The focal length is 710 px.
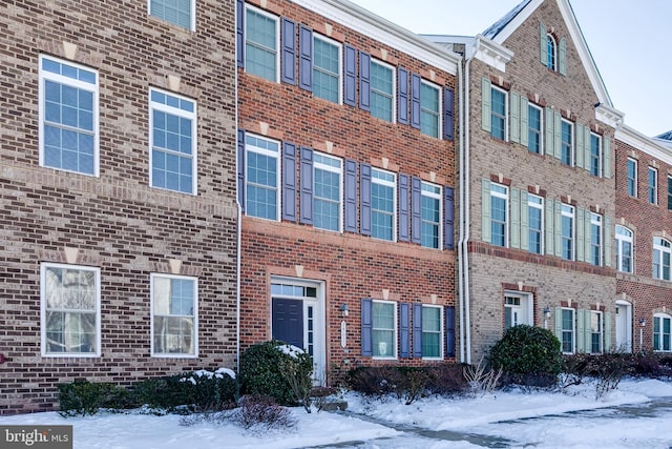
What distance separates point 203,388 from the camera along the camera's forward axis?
12844 mm

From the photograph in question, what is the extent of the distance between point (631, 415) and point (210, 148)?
414 inches

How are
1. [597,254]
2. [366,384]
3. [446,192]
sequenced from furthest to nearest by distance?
[597,254] > [446,192] > [366,384]

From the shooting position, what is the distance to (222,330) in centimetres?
1437

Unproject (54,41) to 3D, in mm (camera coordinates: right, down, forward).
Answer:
(-4884, -3165, 12250)

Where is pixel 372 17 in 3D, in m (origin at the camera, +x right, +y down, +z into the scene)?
(0.95, -5.40, 18.47)

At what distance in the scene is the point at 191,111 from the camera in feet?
47.1

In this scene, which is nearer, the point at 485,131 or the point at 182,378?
the point at 182,378

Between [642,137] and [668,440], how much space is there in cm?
1978

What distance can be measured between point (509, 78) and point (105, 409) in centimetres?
1596

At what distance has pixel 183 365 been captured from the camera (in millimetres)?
13617

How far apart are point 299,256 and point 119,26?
644 centimetres

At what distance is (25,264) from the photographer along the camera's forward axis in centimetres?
1160

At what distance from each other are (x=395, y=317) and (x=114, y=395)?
28.4 feet

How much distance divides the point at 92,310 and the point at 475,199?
11.9 meters

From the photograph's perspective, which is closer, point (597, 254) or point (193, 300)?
point (193, 300)

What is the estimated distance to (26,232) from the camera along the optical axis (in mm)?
11672

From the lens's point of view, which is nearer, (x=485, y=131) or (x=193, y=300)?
(x=193, y=300)

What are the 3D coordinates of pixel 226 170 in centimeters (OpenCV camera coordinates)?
(-229, -112, 1478)

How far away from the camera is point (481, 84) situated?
21.1 m

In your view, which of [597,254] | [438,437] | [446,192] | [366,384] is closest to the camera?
[438,437]

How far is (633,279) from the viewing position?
1118 inches

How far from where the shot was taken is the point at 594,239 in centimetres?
2616
